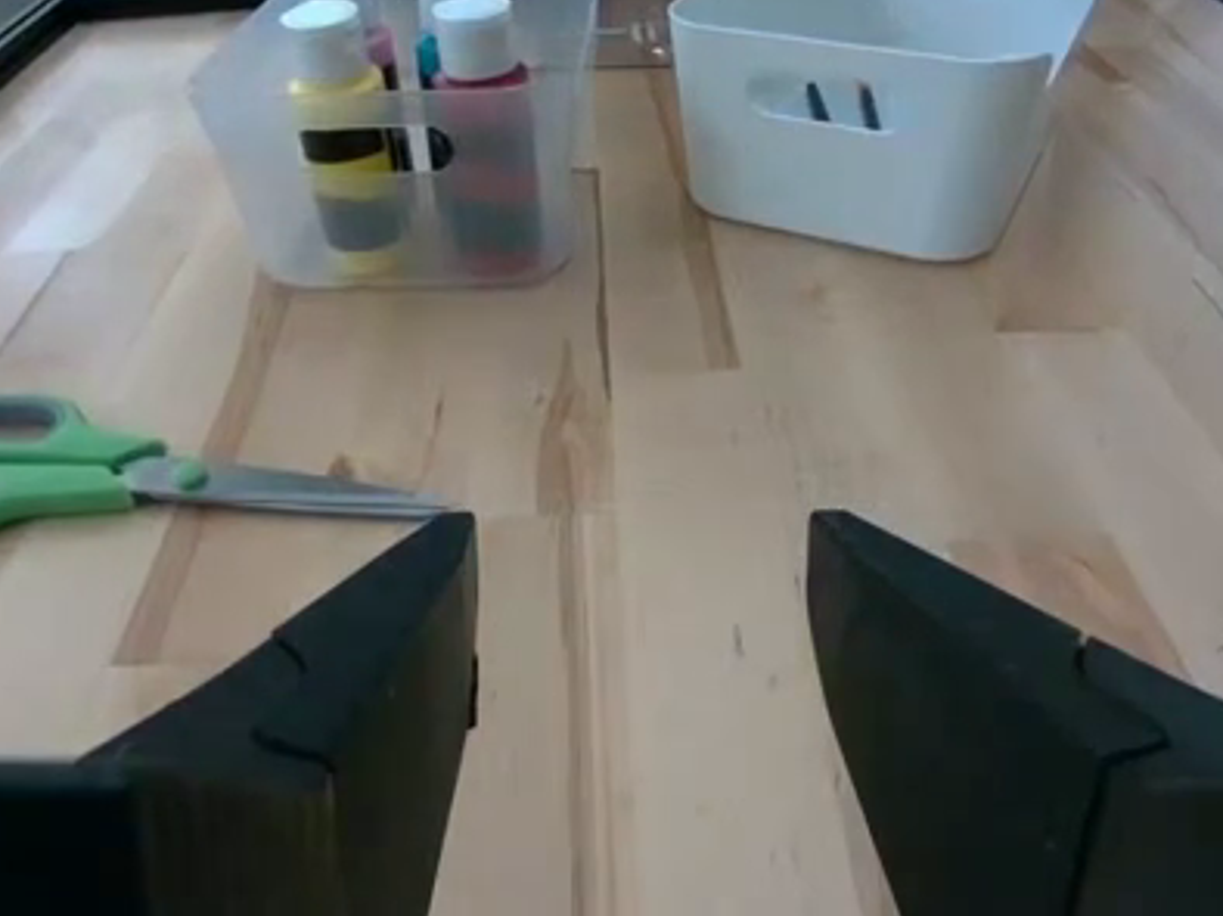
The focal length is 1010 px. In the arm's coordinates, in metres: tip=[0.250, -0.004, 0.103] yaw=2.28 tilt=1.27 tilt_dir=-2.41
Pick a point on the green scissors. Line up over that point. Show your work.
Green scissors: pixel (20, 476)
Going straight down, the gripper lands: below the picture
Gap right in the picture ≈ -0.184 m
Gap up in the picture ≈ 0.147 m
Picture right, in the arm's axes = (cos(yaw), sin(yaw)) = (cos(2.28), sin(2.28)) = (-0.651, 0.759)
Picture up, in the arm's axes = (-sin(yaw), cos(yaw)) = (-0.759, -0.651)
Move = gap right × picture right + gap up × picture up = -0.184 × (-0.651, 0.759) + 0.147 × (-0.759, -0.651) = (0.008, -0.235) m
New position = tip + move = (0.250, -0.004) + (0.008, -0.235) = (0.258, -0.239) m
Distance to move = √(0.008² + (-0.235)²) = 0.235 m
Lined up before moving (within 0.02 m)? 0.235 ≥ 0.02, so no
